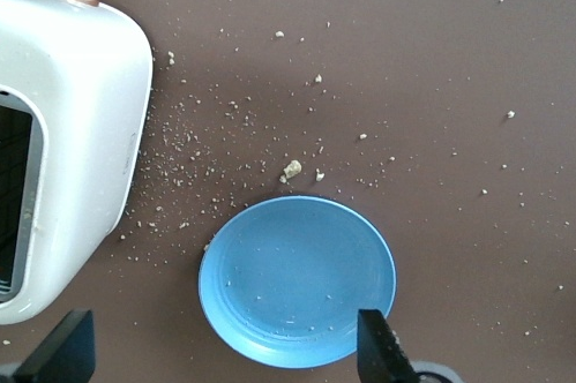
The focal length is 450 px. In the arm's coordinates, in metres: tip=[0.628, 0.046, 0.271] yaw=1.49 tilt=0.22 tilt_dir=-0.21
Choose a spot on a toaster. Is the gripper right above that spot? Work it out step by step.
Toaster: at (66, 134)
Where the gripper would land: (252, 128)
Error right in the image ≈ -0.106 m
Error up in the image ≈ 0.040 m
Image right, in the arm's axes = (cos(yaw), sin(yaw)) = (cos(1.49), sin(1.49)) = (0.081, 0.997)
Image up, in the arm's axes = (-sin(yaw), cos(yaw)) = (-0.997, 0.081)
Move = error right * image right + error up * image up = -0.106 * (0.081, 0.997) + 0.040 * (-0.997, 0.081) = (-0.048, -0.102) m
Goal = tip + move = (0.628, 0.046) + (-0.048, -0.102) = (0.580, -0.056) m
Length of the move = sqrt((-0.048)^2 + (-0.102)^2) = 0.113 m
Lined up (within 0.02 m)? 0.113 >= 0.02, so no
